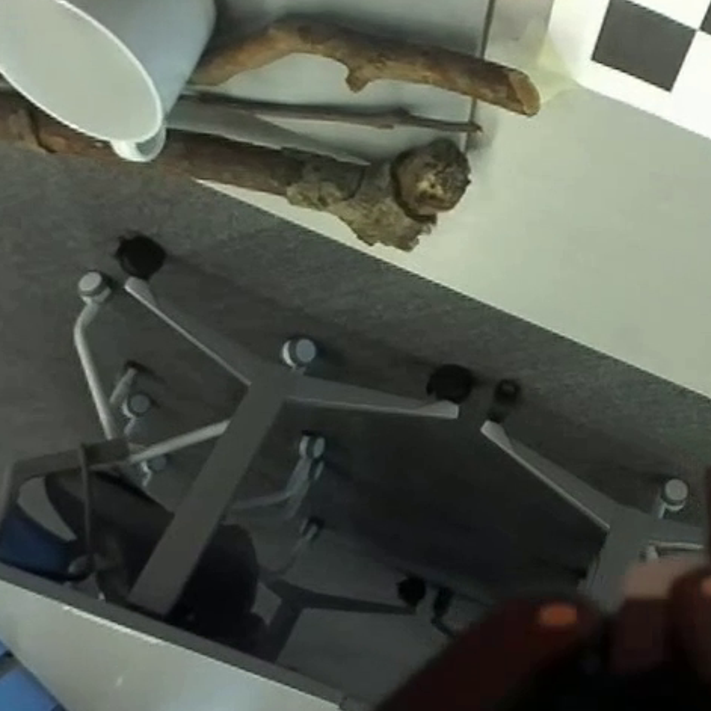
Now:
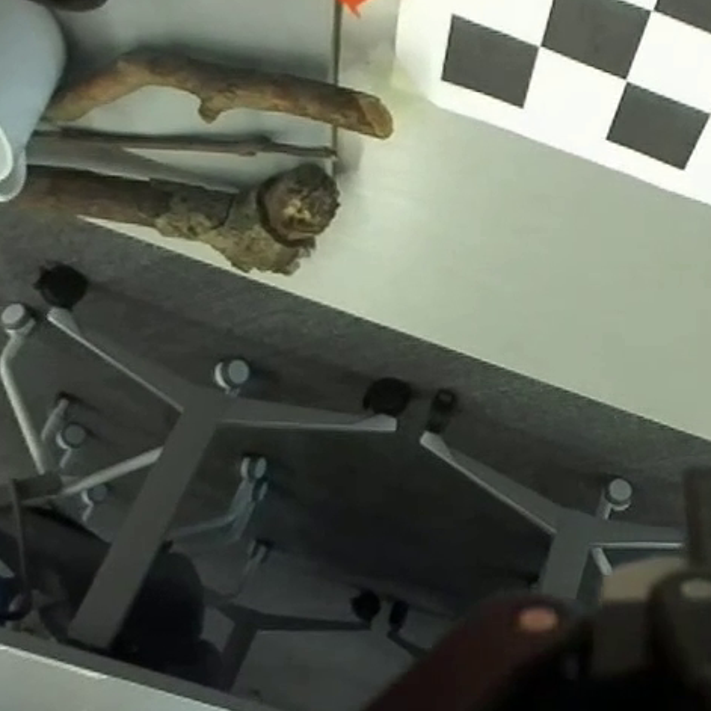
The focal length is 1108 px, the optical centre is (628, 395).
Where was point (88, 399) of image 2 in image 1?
[154, 369]
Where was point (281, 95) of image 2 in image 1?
[431, 67]
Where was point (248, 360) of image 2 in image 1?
[315, 339]
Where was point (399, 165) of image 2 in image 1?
[534, 144]
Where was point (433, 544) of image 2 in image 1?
[483, 533]
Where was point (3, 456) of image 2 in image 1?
[67, 421]
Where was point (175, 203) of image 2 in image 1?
[308, 172]
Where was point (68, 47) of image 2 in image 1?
[219, 12]
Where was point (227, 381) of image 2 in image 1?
[294, 359]
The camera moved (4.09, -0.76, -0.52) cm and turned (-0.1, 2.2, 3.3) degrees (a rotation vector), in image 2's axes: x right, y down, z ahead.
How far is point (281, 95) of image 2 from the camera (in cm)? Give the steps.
Same point in image 1: (431, 67)
Lens distortion: small
Without the rotation = (431, 67) rotated by (0.1, -2.2, -3.3) degrees = (368, 75)
Shift in x = 368 - 281 = 87 px
Pixels from centre = 368 - 628 = -260 px
Depth = (focal length * move right - pixels from centre * move ahead) / shift = (1108 * 4.09 - (-260) * (-0.52)) / 87 = (4531.72 - 135.2) / 87 = 4396.52 / 87 = 50.5 cm
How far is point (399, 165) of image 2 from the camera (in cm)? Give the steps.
Same point in image 1: (534, 144)
Lens distortion: small
Without the rotation = (534, 144) rotated by (0.1, -2.2, -3.3) degrees = (477, 148)
Shift in x = 477 - 399 = 78 px
Pixels from centre = 477 - 628 = -151 px
Depth = (focal length * move right - pixels from centre * move ahead) / shift = (1108 * 4.09 - (-151) * (-0.52)) / 78 = (4531.72 - 78.52) / 78 = 4453.2 / 78 = 57.1 cm
